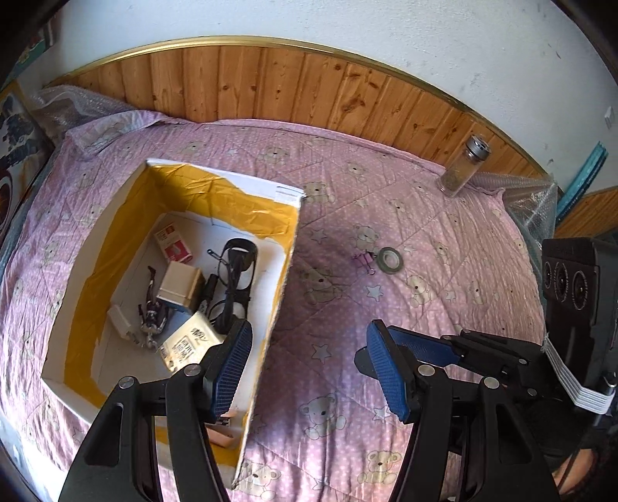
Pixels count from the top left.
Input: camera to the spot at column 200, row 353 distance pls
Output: Estimated at 0.221m.
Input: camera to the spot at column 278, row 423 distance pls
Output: Estimated at 0.242m.
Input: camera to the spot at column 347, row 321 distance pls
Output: Estimated at 0.327m.
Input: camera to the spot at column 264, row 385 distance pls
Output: Estimated at 0.263m.
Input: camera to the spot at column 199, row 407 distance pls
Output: Estimated at 0.060m.
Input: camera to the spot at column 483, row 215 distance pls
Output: Estimated at 0.564m.
